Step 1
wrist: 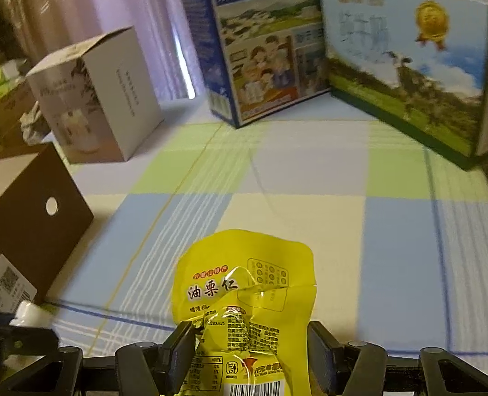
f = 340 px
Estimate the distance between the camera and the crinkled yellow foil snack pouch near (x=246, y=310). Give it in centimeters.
12.4 cm
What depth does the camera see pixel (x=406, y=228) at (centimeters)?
28.6 cm
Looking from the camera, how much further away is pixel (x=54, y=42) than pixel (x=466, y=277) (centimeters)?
120.0 cm
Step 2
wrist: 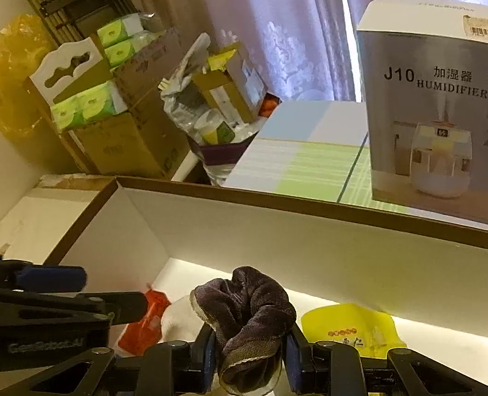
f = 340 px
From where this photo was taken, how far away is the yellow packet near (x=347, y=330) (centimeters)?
19.9 cm
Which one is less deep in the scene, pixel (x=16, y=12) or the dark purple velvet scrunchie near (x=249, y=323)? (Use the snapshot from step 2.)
the dark purple velvet scrunchie near (x=249, y=323)
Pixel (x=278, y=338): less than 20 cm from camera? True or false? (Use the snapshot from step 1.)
true
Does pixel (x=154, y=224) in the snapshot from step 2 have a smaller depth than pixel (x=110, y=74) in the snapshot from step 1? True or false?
true
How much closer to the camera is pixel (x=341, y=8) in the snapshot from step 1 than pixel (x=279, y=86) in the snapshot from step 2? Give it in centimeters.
101.9 cm
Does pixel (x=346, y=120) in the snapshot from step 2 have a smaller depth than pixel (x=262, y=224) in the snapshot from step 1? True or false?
false
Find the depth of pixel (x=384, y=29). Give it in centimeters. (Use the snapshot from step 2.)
20.2 cm
